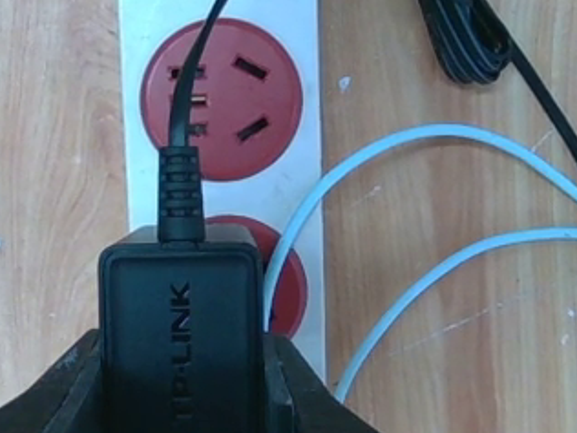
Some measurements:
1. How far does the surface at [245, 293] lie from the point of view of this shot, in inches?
I'd estimate 4.9 inches.
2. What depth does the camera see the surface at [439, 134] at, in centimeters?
Looks like 20.3 centimeters.
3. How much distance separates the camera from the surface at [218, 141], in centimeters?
It's about 17.7 centimeters away.
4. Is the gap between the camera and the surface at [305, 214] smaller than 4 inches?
no
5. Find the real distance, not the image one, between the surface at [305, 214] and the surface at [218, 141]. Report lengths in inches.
Looks like 1.0 inches.
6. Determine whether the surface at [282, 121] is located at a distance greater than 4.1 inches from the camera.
yes
